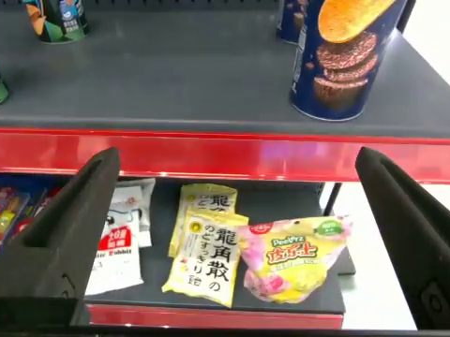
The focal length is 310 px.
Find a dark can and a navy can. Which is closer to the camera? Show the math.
Dark can: pixel (58, 20), depth ≈ 36.8 cm
Navy can: pixel (348, 28), depth ≈ 20.9 cm
Comparison: 20.9 < 36.8
Closer to the camera: navy can
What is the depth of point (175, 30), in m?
0.410
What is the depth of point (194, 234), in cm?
64.2
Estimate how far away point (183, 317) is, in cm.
57.9
